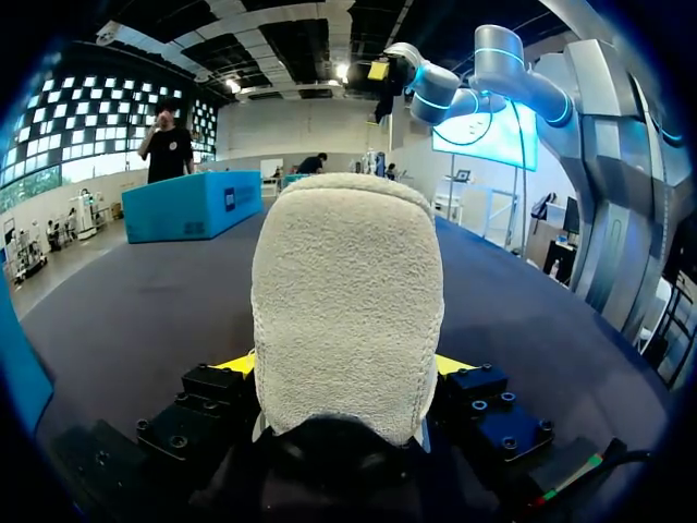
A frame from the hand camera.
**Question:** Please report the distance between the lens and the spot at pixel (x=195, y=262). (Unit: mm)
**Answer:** 307

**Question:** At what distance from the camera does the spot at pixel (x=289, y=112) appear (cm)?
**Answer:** 573

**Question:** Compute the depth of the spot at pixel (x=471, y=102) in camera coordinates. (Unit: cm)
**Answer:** 50

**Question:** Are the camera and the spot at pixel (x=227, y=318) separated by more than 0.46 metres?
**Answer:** No

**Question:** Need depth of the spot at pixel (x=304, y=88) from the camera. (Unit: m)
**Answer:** 5.05

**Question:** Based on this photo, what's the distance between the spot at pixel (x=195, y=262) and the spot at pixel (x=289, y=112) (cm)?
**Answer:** 733

